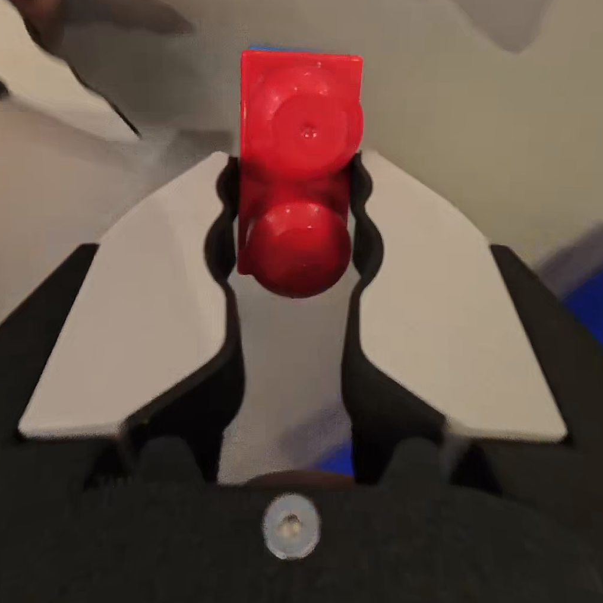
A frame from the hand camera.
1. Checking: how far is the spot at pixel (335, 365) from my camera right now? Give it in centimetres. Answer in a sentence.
From where the picture was taken, the spot at pixel (335, 365) is about 32.0cm away.
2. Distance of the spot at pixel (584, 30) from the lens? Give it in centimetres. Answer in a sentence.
The camera is separated from the spot at pixel (584, 30) by 28.3cm.
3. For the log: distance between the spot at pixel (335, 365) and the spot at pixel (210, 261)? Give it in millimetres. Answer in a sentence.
In the real scene, the spot at pixel (335, 365) and the spot at pixel (210, 261) are separated by 235mm, point to point.
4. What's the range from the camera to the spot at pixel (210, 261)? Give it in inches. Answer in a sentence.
The depth of the spot at pixel (210, 261) is 3.6in.
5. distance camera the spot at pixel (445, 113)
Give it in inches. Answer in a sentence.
The estimated depth of the spot at pixel (445, 113) from the camera is 11.5in.
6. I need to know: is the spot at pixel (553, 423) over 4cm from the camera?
Yep.
